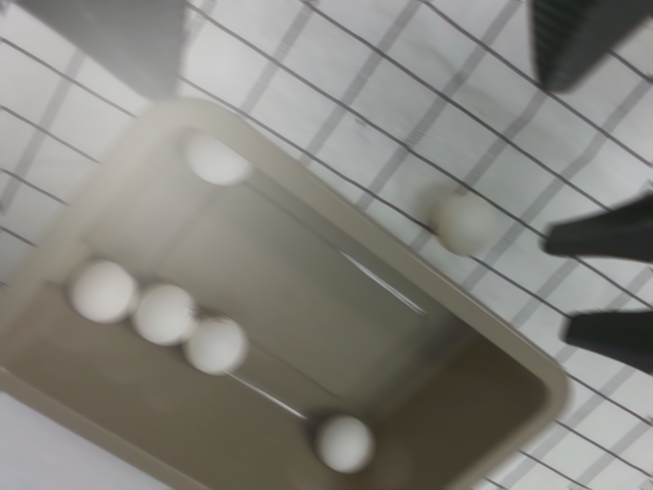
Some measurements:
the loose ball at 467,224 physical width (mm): 41
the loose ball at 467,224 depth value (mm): 474
